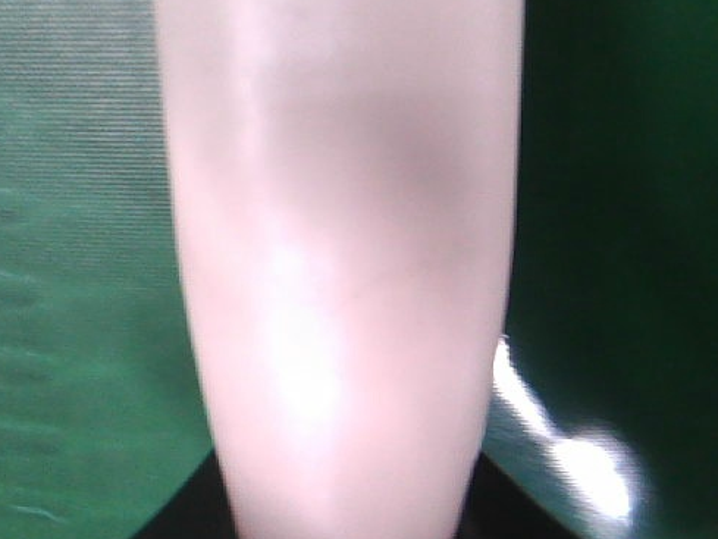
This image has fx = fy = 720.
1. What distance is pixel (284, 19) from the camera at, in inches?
2.7 in
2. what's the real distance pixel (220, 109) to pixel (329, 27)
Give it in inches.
0.5 in
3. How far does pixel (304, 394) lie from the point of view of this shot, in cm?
7.8 cm
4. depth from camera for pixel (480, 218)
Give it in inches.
3.2 in
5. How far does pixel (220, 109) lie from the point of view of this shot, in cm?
7.3 cm
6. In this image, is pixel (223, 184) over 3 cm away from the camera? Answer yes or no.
Yes
